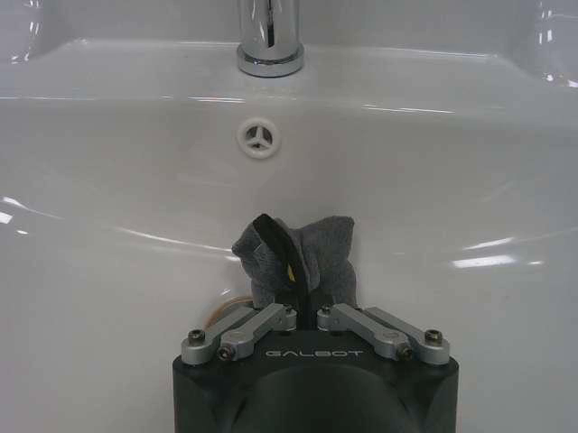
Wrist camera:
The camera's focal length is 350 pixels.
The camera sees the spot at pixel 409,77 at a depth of 0.26m.
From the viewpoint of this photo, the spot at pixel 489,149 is 0.22m away.
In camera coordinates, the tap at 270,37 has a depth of 0.24m.
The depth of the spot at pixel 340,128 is 0.23m.
